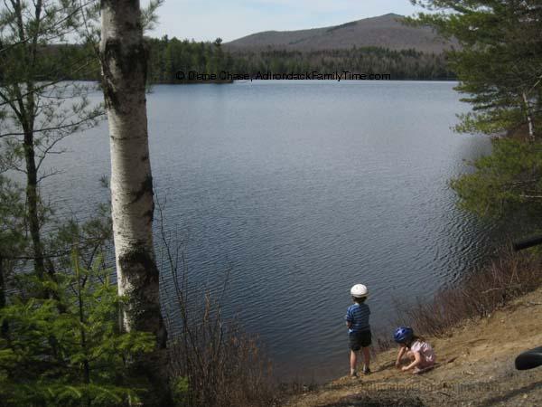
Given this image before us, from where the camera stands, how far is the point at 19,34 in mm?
6137

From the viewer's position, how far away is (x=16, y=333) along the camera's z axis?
324cm

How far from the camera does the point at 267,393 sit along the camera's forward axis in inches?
252

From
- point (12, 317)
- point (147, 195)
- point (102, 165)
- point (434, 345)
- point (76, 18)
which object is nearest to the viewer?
point (12, 317)

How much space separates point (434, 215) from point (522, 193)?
28.2 ft

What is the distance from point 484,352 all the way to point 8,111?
6.55 metres

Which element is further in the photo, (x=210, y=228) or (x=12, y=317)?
(x=210, y=228)

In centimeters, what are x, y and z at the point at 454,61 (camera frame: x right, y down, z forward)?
(428, -329, 1291)

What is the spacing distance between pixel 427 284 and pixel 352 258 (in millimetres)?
2224

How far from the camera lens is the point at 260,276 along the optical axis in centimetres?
1383

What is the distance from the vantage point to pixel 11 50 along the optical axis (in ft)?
20.0

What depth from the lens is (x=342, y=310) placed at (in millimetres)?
12305

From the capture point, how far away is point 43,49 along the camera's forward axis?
21.9ft

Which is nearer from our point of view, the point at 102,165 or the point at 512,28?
the point at 512,28

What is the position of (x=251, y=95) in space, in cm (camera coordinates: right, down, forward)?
(-257, -1427, 7331)

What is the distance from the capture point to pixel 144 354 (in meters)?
3.70

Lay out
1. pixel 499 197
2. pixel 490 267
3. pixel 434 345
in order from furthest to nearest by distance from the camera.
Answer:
pixel 490 267
pixel 499 197
pixel 434 345

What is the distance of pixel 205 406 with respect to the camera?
4852 mm

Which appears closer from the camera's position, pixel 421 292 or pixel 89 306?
pixel 89 306

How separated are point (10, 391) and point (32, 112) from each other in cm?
494

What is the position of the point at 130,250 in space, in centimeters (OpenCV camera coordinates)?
(-92, 31, 365)

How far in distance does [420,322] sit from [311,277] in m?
4.45

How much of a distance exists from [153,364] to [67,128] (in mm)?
5114
